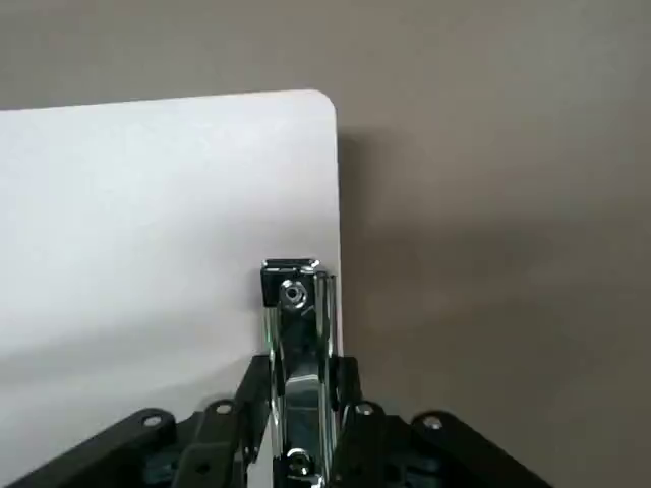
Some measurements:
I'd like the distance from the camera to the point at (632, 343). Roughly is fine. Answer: About 22 centimeters.
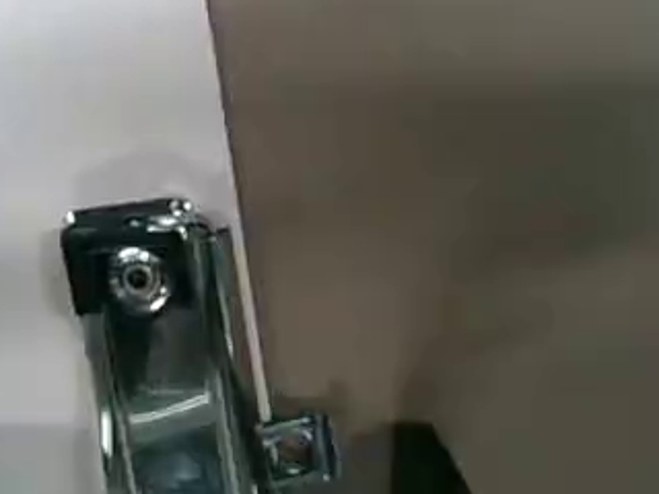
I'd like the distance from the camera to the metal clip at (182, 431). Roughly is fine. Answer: About 13 centimeters.
